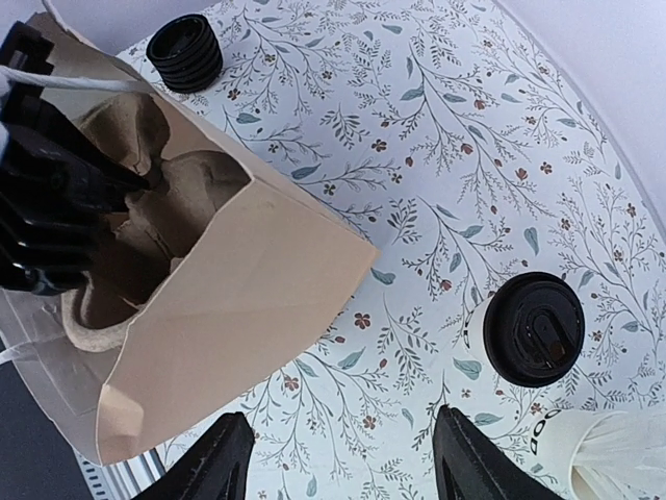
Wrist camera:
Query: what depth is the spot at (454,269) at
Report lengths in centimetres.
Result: 35.7
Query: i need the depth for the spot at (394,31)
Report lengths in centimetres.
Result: 44.4
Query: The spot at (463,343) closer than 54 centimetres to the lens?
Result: yes
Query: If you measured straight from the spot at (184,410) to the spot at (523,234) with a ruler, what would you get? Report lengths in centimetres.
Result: 37.0
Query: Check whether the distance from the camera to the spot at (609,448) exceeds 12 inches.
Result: no
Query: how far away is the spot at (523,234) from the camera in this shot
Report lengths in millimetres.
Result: 361
